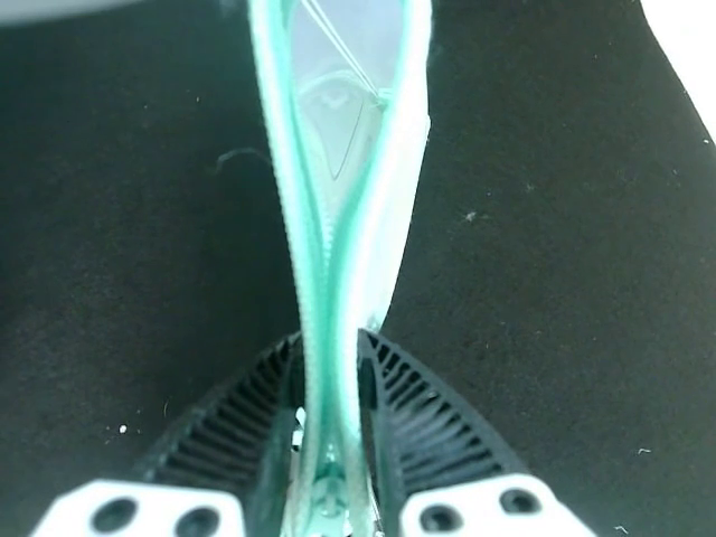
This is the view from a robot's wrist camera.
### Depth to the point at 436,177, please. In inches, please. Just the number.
10.3

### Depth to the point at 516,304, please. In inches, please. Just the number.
10.3

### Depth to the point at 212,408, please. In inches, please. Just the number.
3.8

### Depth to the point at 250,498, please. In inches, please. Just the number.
3.1

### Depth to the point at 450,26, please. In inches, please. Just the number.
10.7

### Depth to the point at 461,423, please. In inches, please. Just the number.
3.7

